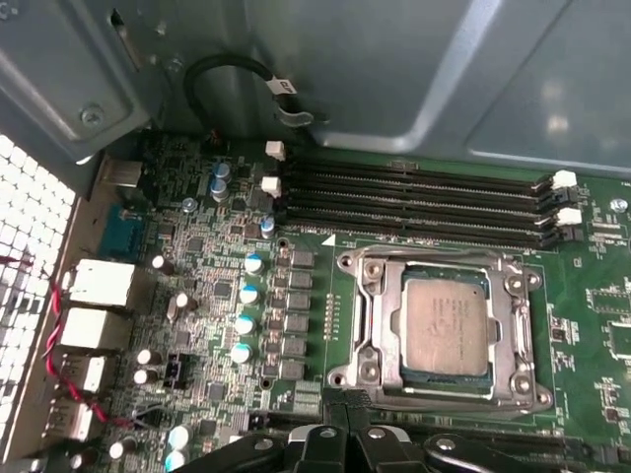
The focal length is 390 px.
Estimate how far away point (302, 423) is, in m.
0.17
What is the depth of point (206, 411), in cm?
17.1
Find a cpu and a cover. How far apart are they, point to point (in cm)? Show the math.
Cpu: pixel (447, 324), depth ≈ 17.9 cm
Cover: pixel (522, 340), depth ≈ 17.9 cm
Gap in the image plane ≈ 3.6 cm
Depth gap = 17.9 - 17.9 = 0.0 cm
Total distance = sqrt(gap in the image plane^2 + depth gap^2) = sqrt(3.6^2 + 0.0^2) = 3.6 cm
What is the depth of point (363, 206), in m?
0.20
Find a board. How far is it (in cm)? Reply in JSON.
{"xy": [601, 295], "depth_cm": 19.5}
